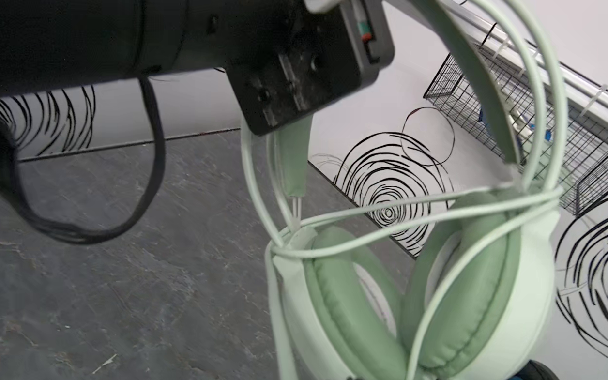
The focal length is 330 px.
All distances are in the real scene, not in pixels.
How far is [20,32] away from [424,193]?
28.32 inches

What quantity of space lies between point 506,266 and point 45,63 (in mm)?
179

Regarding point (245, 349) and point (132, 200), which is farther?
point (132, 200)

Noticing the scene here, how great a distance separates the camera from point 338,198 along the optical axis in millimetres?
765

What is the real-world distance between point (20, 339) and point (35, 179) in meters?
0.237

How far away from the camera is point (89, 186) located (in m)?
0.538

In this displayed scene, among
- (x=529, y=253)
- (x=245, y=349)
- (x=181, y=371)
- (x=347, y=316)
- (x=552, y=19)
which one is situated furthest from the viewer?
(x=552, y=19)

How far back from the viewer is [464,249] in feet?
0.523

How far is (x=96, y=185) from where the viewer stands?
544 millimetres

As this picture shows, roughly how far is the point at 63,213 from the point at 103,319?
0.172m

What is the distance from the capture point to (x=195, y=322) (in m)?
0.432

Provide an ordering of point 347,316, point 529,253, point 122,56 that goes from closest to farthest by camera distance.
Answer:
point 122,56 → point 529,253 → point 347,316

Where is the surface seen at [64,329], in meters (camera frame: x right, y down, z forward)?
(-0.260, 0.145, 0.380)

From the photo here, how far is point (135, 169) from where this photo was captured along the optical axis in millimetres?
601

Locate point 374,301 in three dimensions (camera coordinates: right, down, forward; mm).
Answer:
(44, 65, 193)

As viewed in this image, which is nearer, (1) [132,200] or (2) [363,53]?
(2) [363,53]

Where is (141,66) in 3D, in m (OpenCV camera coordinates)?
(-0.042, -0.030, 0.094)

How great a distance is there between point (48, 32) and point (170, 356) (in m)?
0.399

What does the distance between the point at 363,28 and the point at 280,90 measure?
0.040 metres

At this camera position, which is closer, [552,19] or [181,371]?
[181,371]

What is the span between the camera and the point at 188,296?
456 millimetres

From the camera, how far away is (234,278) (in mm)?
503

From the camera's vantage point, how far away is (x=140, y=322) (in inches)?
16.17
